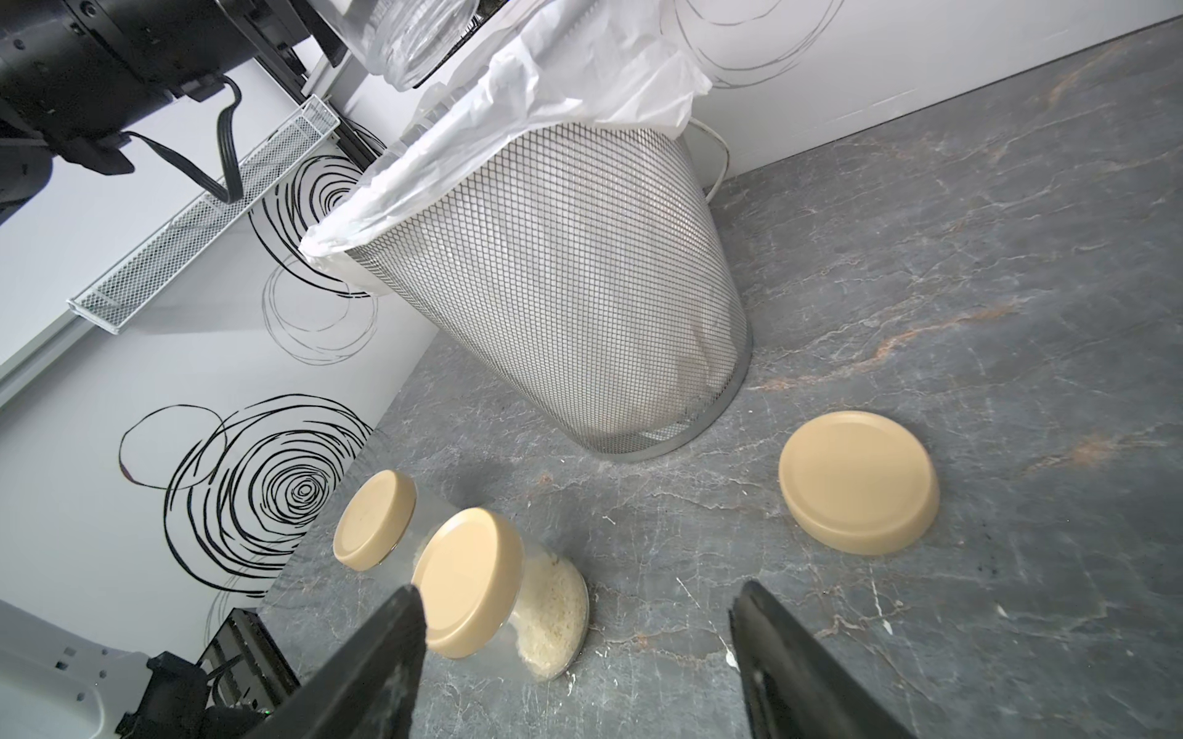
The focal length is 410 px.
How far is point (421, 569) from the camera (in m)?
0.290
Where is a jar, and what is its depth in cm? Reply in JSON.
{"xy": [503, 593], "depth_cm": 25.2}
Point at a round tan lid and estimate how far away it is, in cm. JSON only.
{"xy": [371, 527], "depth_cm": 35.8}
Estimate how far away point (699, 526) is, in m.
0.311
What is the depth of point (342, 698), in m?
0.063
